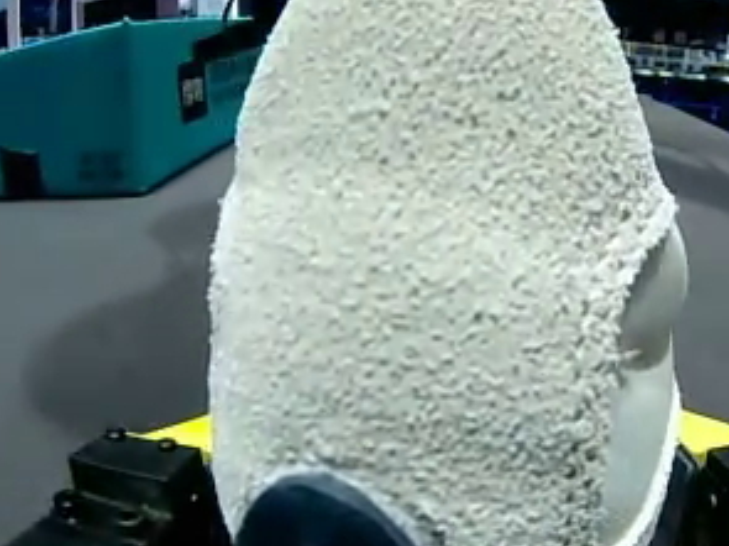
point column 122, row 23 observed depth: 346 millimeters
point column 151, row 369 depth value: 194 millimeters
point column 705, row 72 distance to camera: 2028 millimeters
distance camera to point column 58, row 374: 190 millimeters
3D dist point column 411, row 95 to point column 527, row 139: 13 millimeters
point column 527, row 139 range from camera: 52 millimeters
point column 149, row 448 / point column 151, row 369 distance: 126 millimeters
